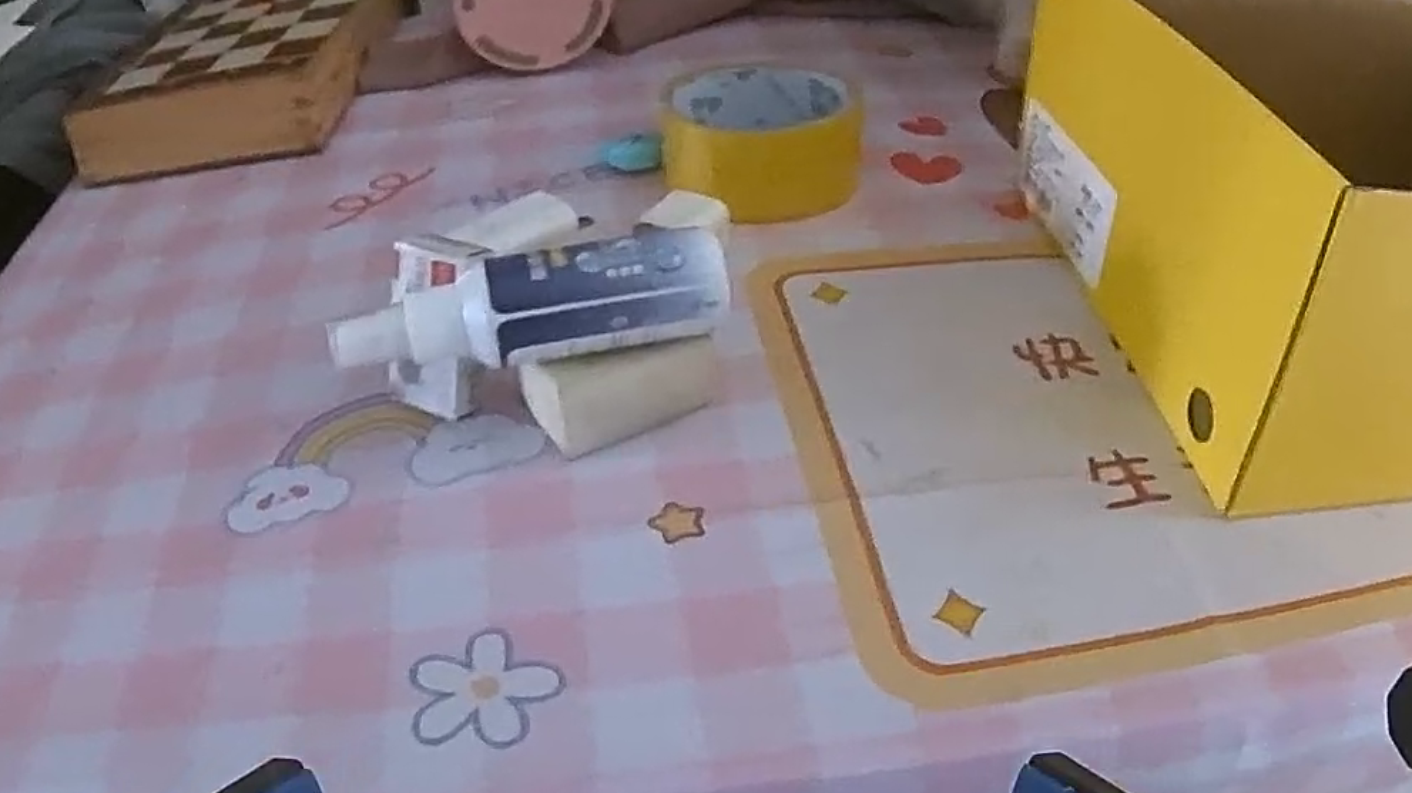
**Question:** In this picture, how far from the camera is the white spray bottle?
**Answer:** 299 millimetres or so.

**Question:** In this picture, how far from the camera is the cardboard tube?
**Answer:** 322 millimetres or so.

**Question:** In this picture, how far from the camera is the yellow tape roll?
**Answer:** 405 millimetres or so.

**Question:** In this picture, how far from the camera is the tabletop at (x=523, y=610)?
**Answer:** 287 millimetres or so.

